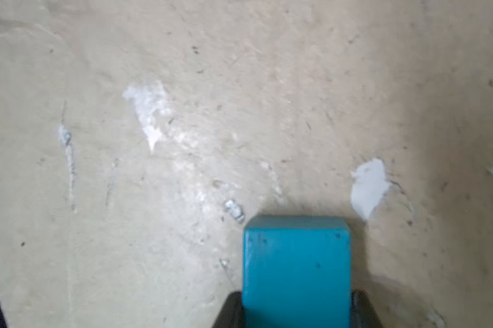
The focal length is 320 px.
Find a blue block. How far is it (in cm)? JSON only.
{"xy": [297, 250], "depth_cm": 8.6}
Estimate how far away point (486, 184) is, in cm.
9.9
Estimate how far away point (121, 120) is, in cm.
10.7
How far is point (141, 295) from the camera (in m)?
0.10
